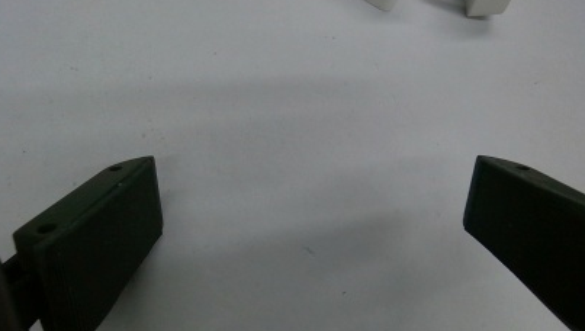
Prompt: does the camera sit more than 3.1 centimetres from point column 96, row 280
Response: yes

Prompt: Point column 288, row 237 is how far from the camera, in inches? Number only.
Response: 4.1

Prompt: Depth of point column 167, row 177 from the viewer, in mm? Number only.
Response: 102

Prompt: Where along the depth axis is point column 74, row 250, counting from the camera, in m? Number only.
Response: 0.056

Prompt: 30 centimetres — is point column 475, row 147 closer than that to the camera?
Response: yes

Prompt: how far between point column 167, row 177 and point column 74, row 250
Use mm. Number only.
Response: 48

